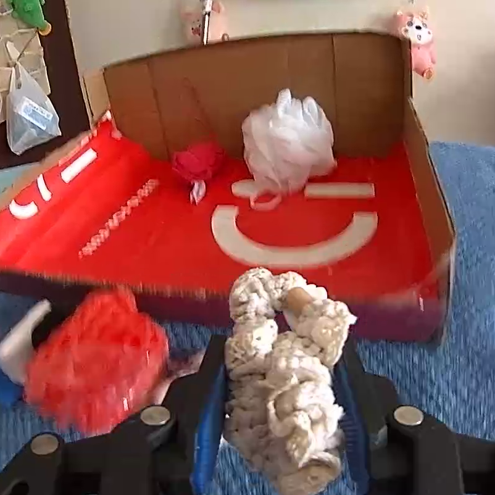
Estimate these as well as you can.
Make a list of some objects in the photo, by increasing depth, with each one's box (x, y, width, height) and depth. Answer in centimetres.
1. red crumpled ball: [25, 288, 143, 147], 14.4 cm
2. white plastic bag: [242, 89, 94, 106], 33.1 cm
3. red crumpled ball: [171, 141, 55, 43], 36.7 cm
4. pink plush toy: [395, 9, 41, 71], 103.8 cm
5. white plastic bag: [6, 62, 54, 93], 104.0 cm

